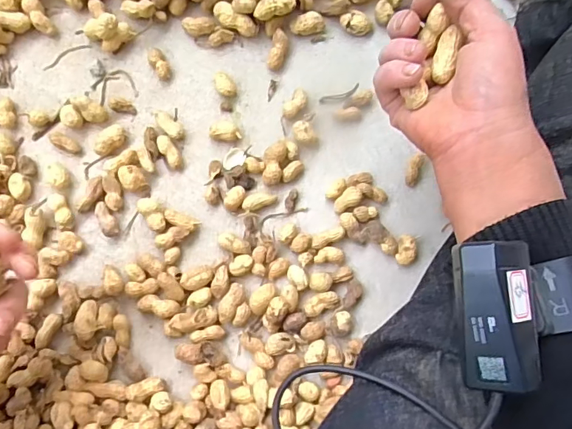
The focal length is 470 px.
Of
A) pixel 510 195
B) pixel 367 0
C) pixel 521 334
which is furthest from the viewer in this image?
pixel 367 0

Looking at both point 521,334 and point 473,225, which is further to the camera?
point 473,225

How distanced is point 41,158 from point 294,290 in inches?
9.05

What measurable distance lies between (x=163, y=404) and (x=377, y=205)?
0.748ft

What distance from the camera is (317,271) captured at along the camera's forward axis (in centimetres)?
38.9

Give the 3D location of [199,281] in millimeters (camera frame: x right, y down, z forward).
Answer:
(-67, 51, 366)

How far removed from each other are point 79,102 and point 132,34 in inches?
2.88

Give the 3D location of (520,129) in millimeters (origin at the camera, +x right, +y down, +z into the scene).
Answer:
(127, -46, 258)

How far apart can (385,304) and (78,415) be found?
245 mm

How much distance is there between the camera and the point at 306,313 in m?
0.375

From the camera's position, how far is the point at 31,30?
0.386 meters

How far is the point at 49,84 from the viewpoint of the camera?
1.270 feet

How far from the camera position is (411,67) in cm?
28.0

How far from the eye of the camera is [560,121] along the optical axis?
1.126 feet

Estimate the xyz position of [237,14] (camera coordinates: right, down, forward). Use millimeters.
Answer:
(-39, -163, 388)

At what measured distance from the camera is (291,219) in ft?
1.282

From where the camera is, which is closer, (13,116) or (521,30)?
(13,116)

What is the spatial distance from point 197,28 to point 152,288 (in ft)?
0.702

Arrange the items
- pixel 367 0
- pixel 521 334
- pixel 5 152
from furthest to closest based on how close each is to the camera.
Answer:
pixel 367 0
pixel 5 152
pixel 521 334

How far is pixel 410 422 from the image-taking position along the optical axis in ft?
0.958

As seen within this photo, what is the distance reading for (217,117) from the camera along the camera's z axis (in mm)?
395

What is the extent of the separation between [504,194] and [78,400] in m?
0.315

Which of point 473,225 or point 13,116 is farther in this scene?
point 13,116
